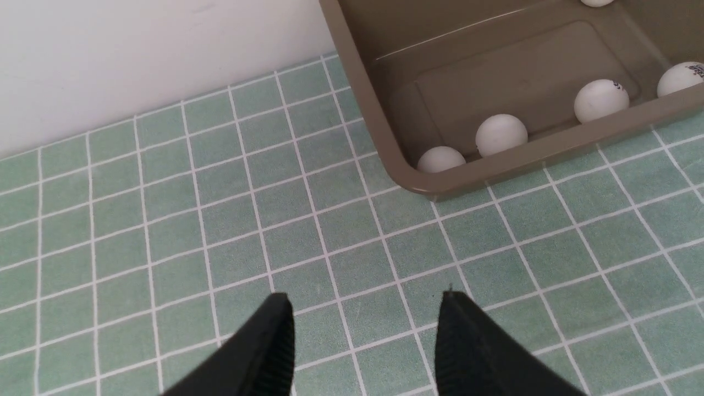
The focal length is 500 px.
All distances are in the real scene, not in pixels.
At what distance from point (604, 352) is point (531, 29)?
0.971ft

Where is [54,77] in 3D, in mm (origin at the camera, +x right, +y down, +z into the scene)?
(-258, -109, 429)

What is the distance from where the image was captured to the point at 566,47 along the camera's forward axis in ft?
1.501

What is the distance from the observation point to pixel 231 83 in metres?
0.494

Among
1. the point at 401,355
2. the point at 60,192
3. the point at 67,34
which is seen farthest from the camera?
the point at 60,192

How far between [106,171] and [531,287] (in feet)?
1.264

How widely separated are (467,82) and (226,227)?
0.821 ft

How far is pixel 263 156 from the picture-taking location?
451 mm

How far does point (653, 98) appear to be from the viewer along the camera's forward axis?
423mm

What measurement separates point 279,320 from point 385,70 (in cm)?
40.0

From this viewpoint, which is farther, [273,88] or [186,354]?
[273,88]

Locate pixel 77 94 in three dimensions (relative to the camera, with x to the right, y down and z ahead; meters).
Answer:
(-0.251, -0.100, 0.453)

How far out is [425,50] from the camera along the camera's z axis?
47.1cm

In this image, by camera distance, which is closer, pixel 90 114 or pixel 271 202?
pixel 271 202

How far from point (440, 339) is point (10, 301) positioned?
17.17 inches

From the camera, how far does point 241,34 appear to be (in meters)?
0.444

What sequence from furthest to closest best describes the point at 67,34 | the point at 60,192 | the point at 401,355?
1. the point at 60,192
2. the point at 67,34
3. the point at 401,355

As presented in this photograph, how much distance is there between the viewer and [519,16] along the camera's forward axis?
1.557 feet

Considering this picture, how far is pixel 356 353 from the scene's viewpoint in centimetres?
36.2

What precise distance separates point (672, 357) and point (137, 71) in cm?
48.0

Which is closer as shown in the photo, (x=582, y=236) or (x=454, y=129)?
(x=582, y=236)

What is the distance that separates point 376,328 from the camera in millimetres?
369

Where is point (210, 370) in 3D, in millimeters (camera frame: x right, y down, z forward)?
(-24, 27, 82)
